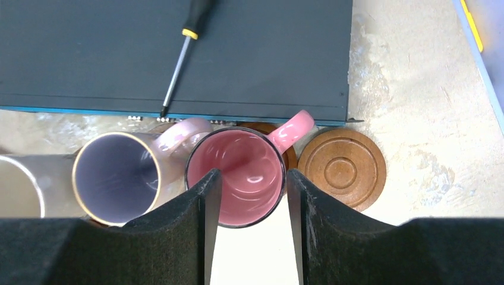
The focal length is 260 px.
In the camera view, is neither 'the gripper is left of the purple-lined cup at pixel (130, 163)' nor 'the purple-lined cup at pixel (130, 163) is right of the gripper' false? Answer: No.
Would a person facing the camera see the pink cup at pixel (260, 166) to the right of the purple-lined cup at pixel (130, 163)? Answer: No.
